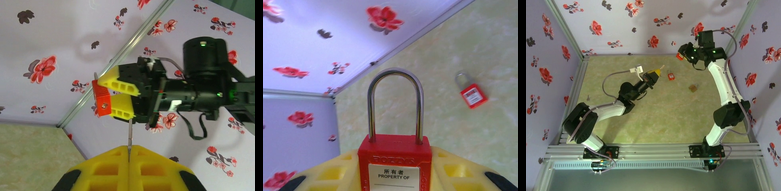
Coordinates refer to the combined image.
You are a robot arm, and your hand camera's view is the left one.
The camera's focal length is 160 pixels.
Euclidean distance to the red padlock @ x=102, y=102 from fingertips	0.135 metres
